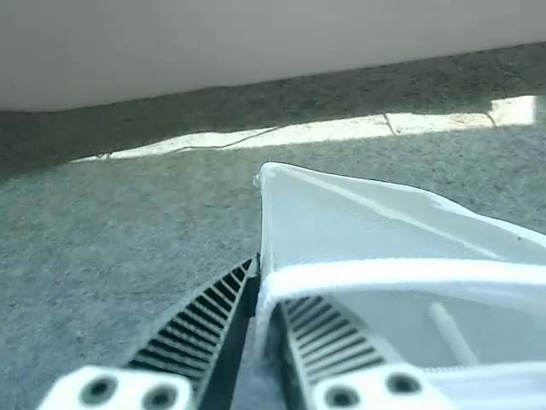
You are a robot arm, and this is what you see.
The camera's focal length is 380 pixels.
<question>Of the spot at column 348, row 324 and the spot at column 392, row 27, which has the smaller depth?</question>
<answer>spot at column 348, row 324</answer>
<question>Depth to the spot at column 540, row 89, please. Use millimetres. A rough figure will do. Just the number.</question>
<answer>404</answer>
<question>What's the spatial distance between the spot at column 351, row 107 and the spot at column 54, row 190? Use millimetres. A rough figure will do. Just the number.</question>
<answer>343</answer>
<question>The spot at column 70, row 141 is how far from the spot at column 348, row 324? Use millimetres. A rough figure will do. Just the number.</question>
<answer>486</answer>
